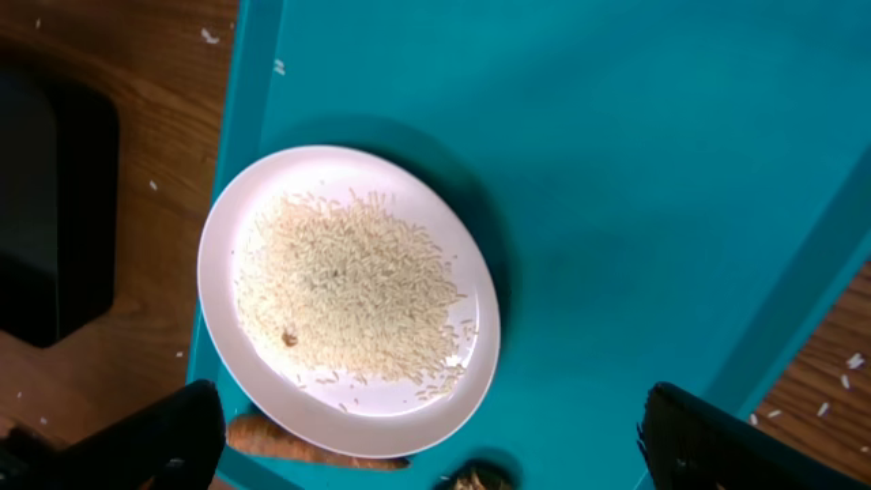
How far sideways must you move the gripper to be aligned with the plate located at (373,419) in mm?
38 millimetres left
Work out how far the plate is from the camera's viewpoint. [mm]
283 millimetres
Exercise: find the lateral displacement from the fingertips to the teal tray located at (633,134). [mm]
92 millimetres right
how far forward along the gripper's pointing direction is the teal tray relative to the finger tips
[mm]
133 millimetres
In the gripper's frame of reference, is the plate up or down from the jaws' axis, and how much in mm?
149 millimetres down
